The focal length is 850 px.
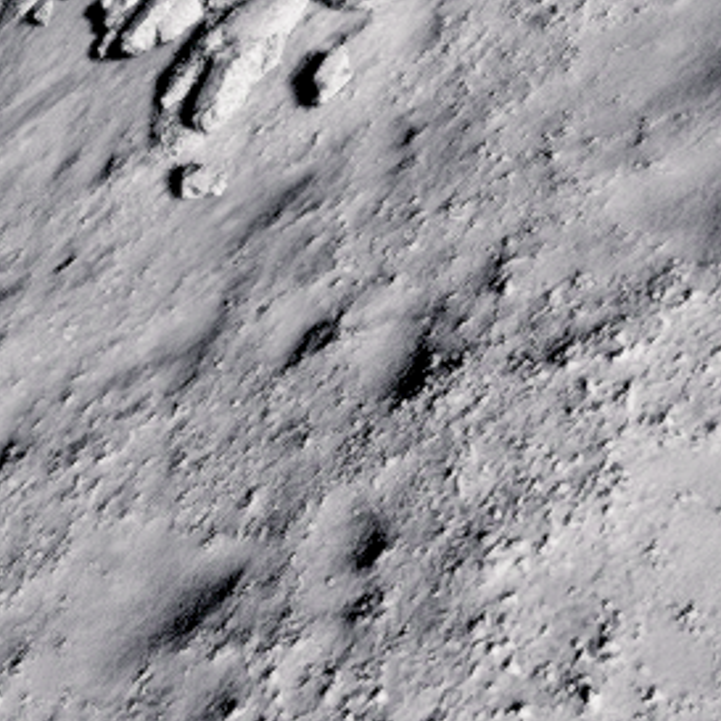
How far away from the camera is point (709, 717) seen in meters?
4.16

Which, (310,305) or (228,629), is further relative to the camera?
(310,305)

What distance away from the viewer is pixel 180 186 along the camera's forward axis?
29.9ft

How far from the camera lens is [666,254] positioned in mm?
5894

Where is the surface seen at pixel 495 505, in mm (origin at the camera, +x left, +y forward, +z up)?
(-766, 5229, -886)

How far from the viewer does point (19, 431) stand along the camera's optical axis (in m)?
7.73

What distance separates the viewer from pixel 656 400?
5.27m

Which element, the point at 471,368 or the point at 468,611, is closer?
the point at 468,611

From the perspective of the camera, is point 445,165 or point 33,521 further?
point 445,165

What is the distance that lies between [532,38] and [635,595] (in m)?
5.31

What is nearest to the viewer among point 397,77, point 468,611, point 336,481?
point 468,611

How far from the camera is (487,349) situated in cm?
602

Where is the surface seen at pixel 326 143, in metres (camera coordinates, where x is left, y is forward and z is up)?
(0.40, 8.55, 2.12)

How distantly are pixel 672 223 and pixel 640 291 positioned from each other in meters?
0.59

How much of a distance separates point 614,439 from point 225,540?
8.65ft

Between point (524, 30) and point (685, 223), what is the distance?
3.05 m

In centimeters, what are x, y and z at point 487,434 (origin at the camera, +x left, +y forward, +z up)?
(-76, 557, -49)

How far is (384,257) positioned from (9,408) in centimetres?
405

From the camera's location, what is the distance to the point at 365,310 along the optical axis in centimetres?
679

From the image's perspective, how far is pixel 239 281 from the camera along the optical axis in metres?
7.76

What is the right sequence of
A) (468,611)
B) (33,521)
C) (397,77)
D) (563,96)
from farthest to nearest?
(397,77)
(563,96)
(33,521)
(468,611)

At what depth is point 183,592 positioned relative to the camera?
5.75 meters

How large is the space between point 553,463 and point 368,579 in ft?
4.29
